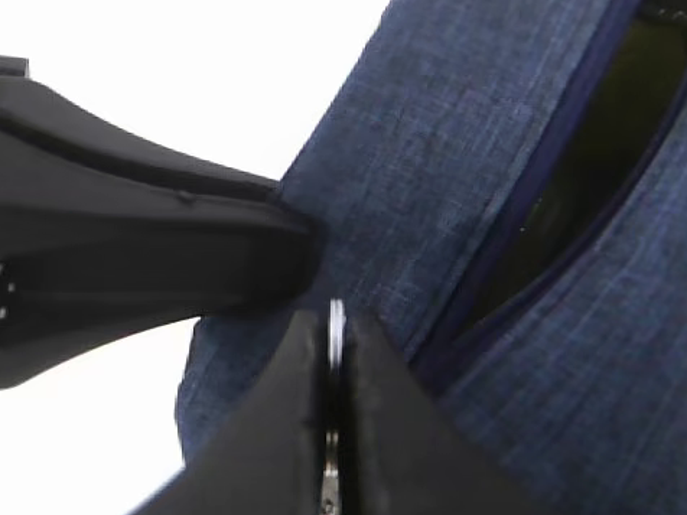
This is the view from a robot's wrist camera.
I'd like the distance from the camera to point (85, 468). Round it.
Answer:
~39 cm
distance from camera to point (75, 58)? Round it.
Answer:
~54 cm
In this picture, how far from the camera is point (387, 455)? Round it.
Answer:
~8 cm
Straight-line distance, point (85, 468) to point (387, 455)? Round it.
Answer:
~35 cm
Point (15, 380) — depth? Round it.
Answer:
~19 cm
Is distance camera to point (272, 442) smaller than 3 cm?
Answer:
no
